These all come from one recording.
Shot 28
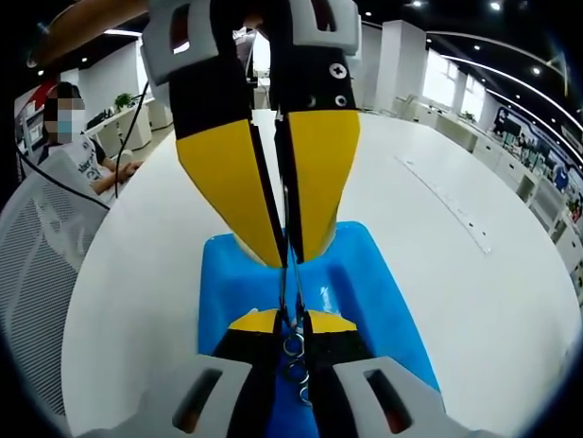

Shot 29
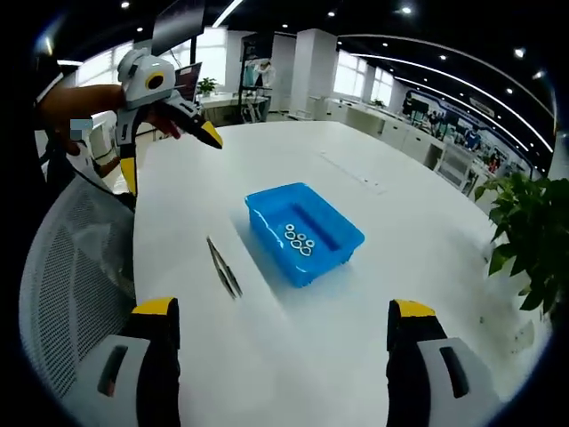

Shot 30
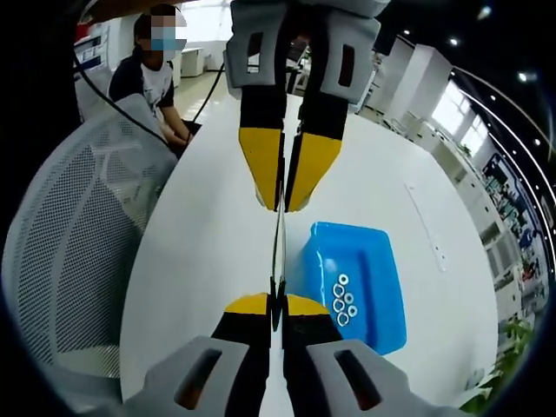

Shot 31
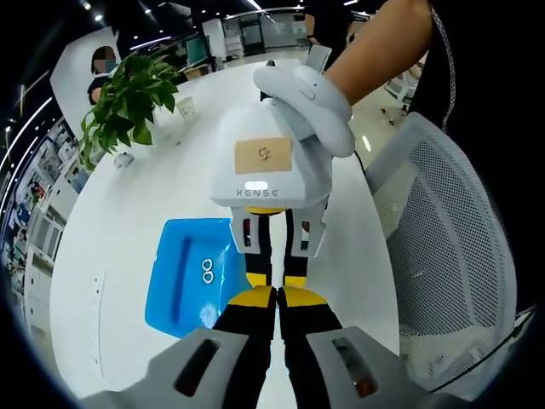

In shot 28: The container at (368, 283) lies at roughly 134 mm from the camera.
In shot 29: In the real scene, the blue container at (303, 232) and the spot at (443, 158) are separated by 2461 mm, point to point.
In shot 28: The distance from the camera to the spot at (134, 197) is 260 mm.
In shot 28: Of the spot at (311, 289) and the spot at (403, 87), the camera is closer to the spot at (311, 289).
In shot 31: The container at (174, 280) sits 232 mm from the camera.
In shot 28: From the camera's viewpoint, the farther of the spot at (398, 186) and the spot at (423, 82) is the spot at (423, 82).
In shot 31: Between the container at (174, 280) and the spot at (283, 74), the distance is 292 mm.
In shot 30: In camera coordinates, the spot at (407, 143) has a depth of 736 mm.
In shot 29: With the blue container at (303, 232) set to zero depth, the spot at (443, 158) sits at 1326 mm.
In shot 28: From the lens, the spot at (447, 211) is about 258 mm away.
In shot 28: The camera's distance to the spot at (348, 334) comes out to 76 mm.
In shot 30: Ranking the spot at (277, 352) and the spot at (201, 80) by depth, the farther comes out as the spot at (201, 80).
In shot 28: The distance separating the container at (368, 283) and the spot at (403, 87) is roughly 4315 mm.
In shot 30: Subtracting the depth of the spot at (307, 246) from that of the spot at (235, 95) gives -150 mm.
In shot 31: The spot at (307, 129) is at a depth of 75 mm.
